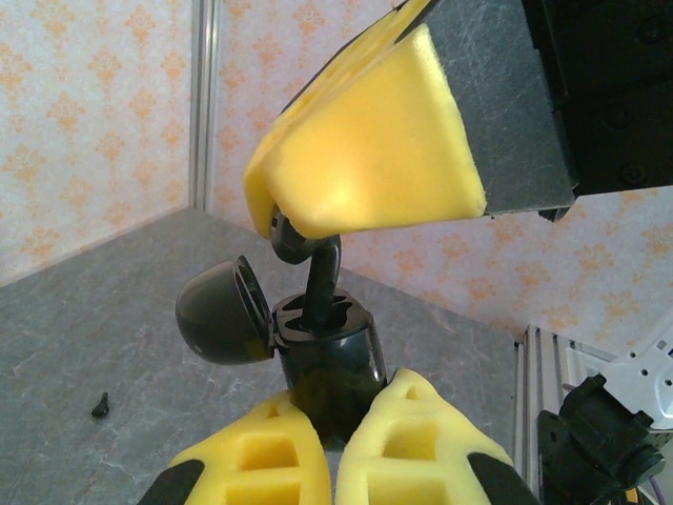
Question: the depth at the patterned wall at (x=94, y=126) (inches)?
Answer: 25.4 inches.

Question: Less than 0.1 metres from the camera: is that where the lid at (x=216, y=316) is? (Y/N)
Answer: Y.

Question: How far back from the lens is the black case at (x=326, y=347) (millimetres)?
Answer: 76 millimetres.

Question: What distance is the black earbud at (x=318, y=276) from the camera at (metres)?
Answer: 0.087 metres.

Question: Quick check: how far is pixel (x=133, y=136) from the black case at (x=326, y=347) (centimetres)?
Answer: 76.4 centimetres.

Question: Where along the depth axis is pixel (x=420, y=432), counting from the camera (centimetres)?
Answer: 7.0 centimetres.

